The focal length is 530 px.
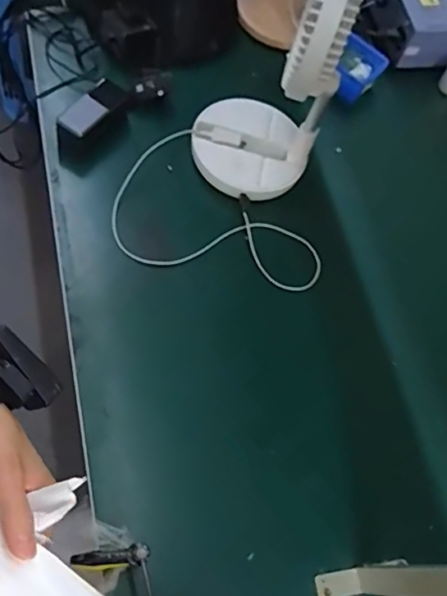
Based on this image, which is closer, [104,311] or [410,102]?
[104,311]

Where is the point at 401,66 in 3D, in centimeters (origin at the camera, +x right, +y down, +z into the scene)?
(34.5, -44.5, 113.9)

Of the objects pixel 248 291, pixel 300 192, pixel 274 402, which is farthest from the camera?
pixel 300 192

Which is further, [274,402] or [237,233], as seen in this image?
[237,233]

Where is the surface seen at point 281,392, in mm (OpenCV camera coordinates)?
(81, 135, 737)

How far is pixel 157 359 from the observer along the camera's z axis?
2.440ft

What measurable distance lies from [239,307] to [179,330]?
0.10 m

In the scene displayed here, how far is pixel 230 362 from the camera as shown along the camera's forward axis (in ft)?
2.47

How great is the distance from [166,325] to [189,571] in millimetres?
341

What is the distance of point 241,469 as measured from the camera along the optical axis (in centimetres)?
69.0

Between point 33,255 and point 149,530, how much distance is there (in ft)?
3.54

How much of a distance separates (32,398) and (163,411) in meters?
0.35

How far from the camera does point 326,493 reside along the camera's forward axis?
682 mm

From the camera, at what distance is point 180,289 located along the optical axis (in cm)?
80.2

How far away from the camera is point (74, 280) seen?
778 mm

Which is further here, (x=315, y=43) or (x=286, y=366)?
(x=286, y=366)

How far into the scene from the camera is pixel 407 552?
687mm

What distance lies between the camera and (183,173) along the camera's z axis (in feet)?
2.93

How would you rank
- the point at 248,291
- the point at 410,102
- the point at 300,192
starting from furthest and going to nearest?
the point at 410,102 → the point at 300,192 → the point at 248,291

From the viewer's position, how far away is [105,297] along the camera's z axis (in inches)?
30.62

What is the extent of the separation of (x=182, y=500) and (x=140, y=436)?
0.10 metres

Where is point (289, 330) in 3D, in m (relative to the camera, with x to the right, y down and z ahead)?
(0.096, 0.052, 0.793)

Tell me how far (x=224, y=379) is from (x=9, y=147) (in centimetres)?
71.2
